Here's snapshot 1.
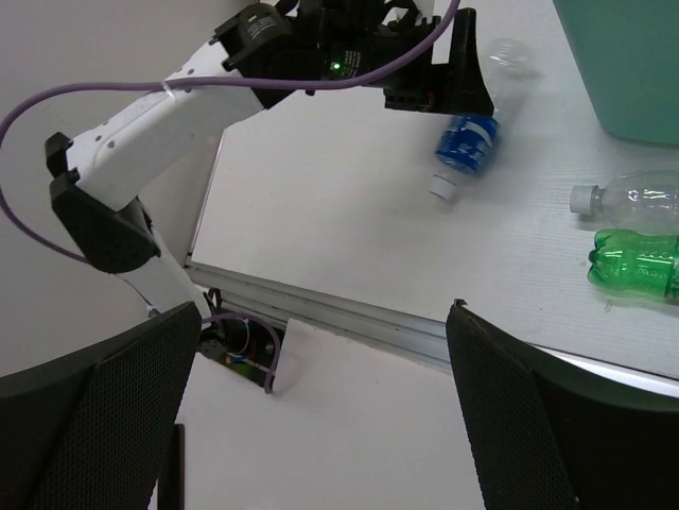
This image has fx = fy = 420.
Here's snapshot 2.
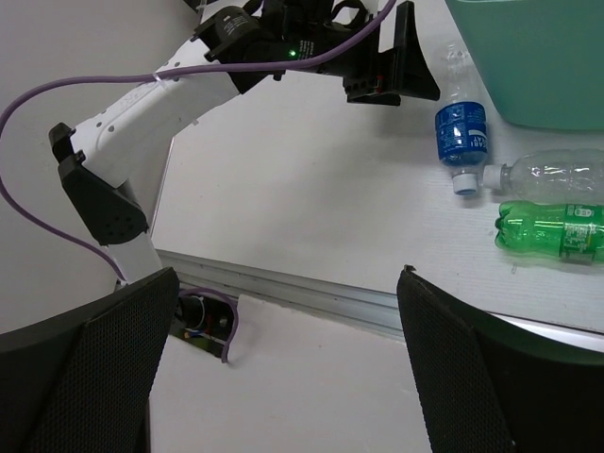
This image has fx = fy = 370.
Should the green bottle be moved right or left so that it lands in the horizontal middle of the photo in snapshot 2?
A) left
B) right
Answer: A)
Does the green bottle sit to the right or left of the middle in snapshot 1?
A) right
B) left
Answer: A)
